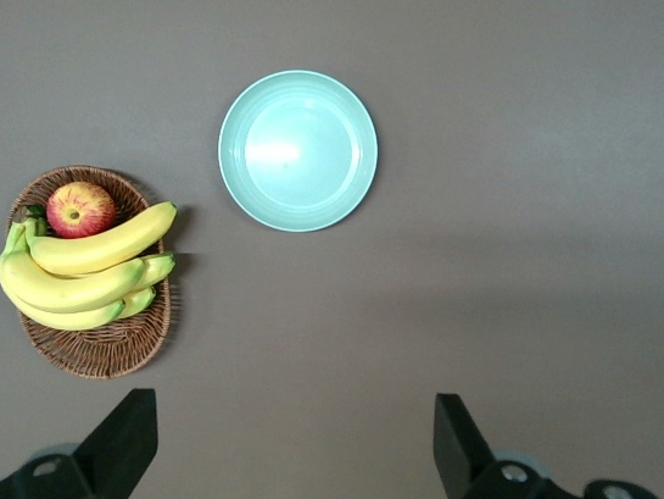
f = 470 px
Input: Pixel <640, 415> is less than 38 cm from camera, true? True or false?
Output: False.
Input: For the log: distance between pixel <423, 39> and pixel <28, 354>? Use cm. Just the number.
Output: 68.0
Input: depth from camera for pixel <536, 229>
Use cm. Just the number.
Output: 62.0
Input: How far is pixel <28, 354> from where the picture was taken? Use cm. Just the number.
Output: 65.2
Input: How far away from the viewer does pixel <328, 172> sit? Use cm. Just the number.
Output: 60.5
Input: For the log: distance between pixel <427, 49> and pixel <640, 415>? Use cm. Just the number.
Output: 57.3
